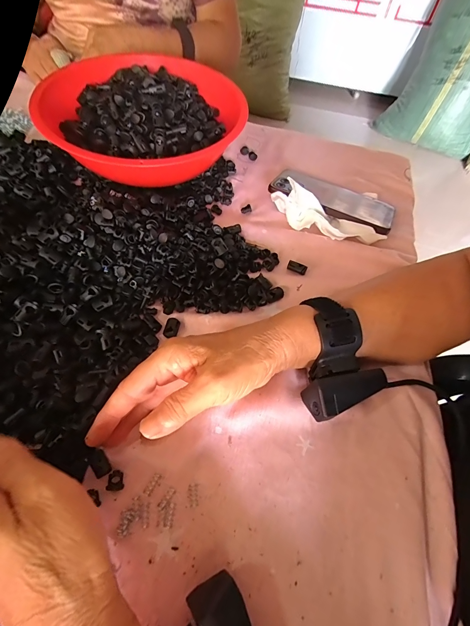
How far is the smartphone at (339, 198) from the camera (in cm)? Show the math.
Edges: (274, 178), (392, 222)
Physical size across the line of sight ≈ 16.6 cm
Apparent size = √((392 − 274)² + (222 − 178)²) = 126 px
Focal length ≈ 290 px
Distance = focal length × physical size / apparent size = 290 × 16.6 / 126 = 38.2 cm
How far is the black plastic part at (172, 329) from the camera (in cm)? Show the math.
Edges: (175, 317), (168, 338)
Physical size across the line of sight ≈ 2.2 cm
Apparent size = √((175 − 168)² + (338 − 317)²) = 22 px
Distance = focal length × physical size / apparent size = 290 × 2.2 / 22 = 29.0 cm
